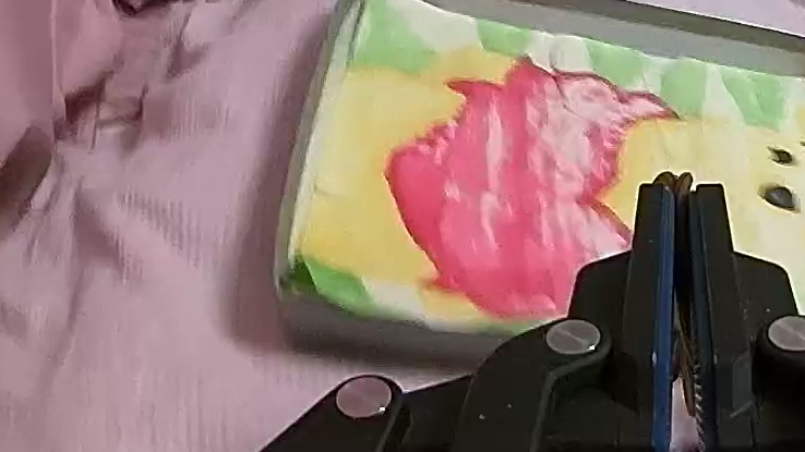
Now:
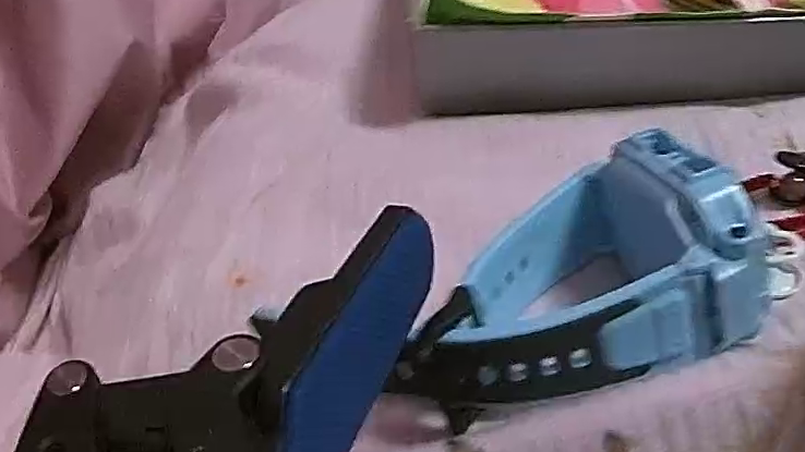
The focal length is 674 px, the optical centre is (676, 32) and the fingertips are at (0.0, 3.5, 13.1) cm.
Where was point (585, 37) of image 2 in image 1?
[427, 338]
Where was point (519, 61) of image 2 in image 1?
[369, 334]
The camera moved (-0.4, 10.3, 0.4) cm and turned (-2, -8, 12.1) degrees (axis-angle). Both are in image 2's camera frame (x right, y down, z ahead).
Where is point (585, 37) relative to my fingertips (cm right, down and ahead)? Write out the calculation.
Same point in image 1: (427, 338)
Lens distortion: too large to triangulate
Depth by eye ≈ 20.6 cm
Right of the camera = (x - centre x) · depth / focal length = (585 - 676) · 20.6 / 674 = -2.8 cm
Down from the camera = (y - centre y) · depth / focal length = (37 - 32) · 20.6 / 674 = 0.2 cm
From the fingertips = (right, down, depth) - fingertips = (-2.8, 0.2, 20.6) - (0.0, 3.5, 13.1) = (-2.8, -3.3, 7.5) cm
Is that point where the fingertips would close? no
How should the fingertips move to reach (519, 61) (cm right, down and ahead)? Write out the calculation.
Same point in image 1: (369, 334)
Lens distortion: too large to triangulate
Depth by eye ≈ 20.6 cm
Right of the camera = (x - centre x) · depth / focal length = (519 - 676) · 20.6 / 674 = -4.8 cm
Down from the camera = (y - centre y) · depth / focal length = (61 - 32) · 20.6 / 674 = 0.9 cm
From the fingertips = (right, down, depth) - fingertips = (-4.8, 0.9, 20.6) - (0.0, 3.5, 13.1) = (-4.8, -2.6, 7.5) cm
Is that point where the fingertips would close? no
